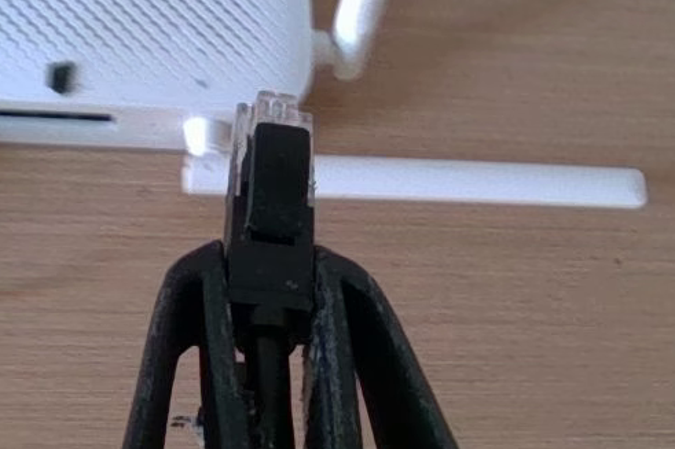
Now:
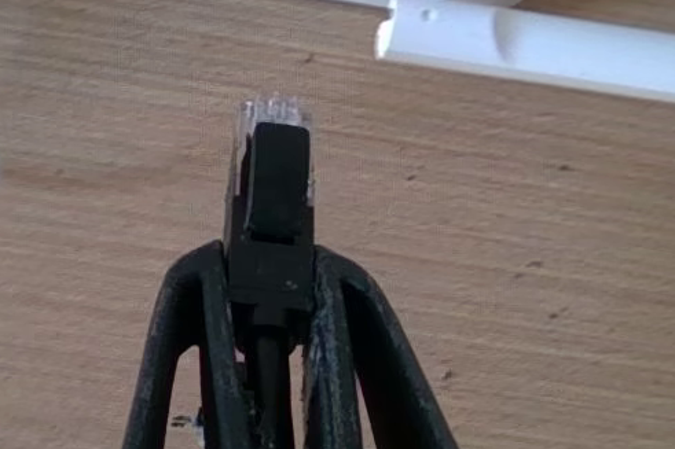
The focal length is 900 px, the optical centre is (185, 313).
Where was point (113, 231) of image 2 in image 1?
[31, 321]
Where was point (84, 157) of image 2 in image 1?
[6, 275]
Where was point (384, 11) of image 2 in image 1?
[186, 155]
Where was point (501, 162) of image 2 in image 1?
hidden
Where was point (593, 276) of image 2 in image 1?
hidden
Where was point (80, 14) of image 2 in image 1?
out of view
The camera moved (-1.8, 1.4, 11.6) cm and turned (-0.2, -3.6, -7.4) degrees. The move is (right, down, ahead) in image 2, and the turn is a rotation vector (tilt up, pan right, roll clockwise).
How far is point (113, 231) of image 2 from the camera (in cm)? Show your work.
Same point in image 1: (31, 321)
Lens distortion: small
Without the rotation = (31, 321) rotated by (0.2, 3.6, 7.4) degrees = (89, 302)
Disparity in y = 302 - 231 = 71 px
Pixels from centre = 302 - 313 = -11 px
Depth = (focal length * move down - pixels from centre * move ahead) / disparity = (900 * 1.4 - (-11) * 11.6) / 71 = (1260 - (-127.6)) / 71 = 1387.6 / 71 = 19.5 cm
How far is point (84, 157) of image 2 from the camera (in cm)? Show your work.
Same point in image 1: (6, 275)
Lens distortion: small
Without the rotation = (6, 275) rotated by (0.2, 3.6, 7.4) degrees = (70, 253)
Disparity in y = 253 - 157 = 96 px
Pixels from centre = 253 - 313 = -60 px
Depth = (focal length * move down - pixels from centre * move ahead) / disparity = (900 * 1.4 - (-60) * 11.6) / 96 = (1260 - (-696)) / 96 = 1956 / 96 = 20.4 cm
